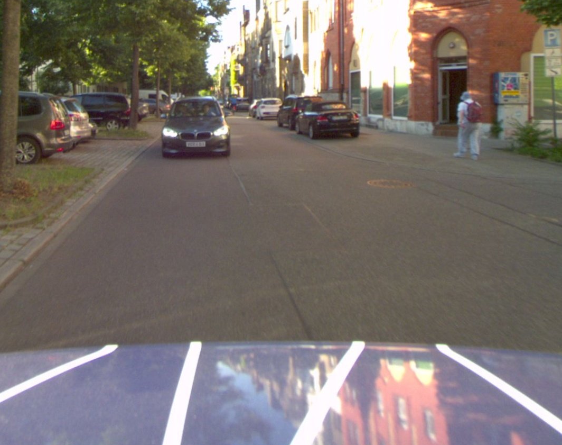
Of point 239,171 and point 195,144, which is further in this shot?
point 195,144

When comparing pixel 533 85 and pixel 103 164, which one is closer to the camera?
pixel 103 164

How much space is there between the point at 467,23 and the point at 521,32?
5.21 feet

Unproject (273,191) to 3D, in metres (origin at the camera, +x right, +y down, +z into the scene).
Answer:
(-0.18, -0.53, 8.54)

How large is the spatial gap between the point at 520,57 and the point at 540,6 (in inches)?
176

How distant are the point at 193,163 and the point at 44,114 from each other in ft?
12.5

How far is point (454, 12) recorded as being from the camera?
54.4 feet

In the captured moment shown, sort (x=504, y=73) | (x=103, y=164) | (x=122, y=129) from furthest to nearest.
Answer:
(x=122, y=129) → (x=504, y=73) → (x=103, y=164)

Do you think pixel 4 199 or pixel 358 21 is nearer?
pixel 4 199

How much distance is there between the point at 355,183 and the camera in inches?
384

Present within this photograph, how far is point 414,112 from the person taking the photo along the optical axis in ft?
60.3

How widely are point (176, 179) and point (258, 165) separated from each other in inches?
106

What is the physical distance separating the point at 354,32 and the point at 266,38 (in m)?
30.0

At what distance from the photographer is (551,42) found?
13659mm

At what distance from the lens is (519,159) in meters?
13.4

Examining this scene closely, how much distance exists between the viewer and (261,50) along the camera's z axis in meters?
60.9

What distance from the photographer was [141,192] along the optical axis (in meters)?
8.32

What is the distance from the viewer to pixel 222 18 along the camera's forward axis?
16.5 m

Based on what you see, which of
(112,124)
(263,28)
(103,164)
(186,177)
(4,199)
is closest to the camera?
(4,199)

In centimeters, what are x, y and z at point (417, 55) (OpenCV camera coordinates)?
(488, -604, 1767)

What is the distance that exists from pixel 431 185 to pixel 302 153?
5.16 meters

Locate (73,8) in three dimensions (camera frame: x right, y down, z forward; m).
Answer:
(-7.13, -7.16, 14.57)

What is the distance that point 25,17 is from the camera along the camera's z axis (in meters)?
17.4
